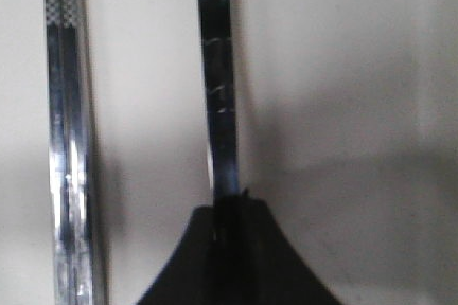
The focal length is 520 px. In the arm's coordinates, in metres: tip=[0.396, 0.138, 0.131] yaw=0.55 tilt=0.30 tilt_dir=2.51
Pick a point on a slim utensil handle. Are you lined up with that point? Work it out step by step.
Slim utensil handle: at (80, 288)
Going straight down, the gripper lands at: (240, 224)
Gap right in the image ≈ -0.042 m
Gap up in the image ≈ -0.017 m
Image right, in the arm's axes = (cos(yaw), sin(yaw)) = (cos(0.55), sin(0.55)) = (0.853, 0.523)
Image up, in the arm's axes = (-sin(yaw), cos(yaw)) = (-0.523, 0.853)
Move = gap right × image right + gap up × image up = -0.042 × (0.853, 0.523) + (-0.017) × (-0.523, 0.853) = (-0.027, -0.036) m
Target = tip + move = (0.396, 0.138) + (-0.027, -0.036) = (0.369, 0.102) m
Distance to move = √((-0.027)² + (-0.036)²) = 0.045 m
Lined up (within 0.02 m)? 0.045 ≥ 0.02, so no
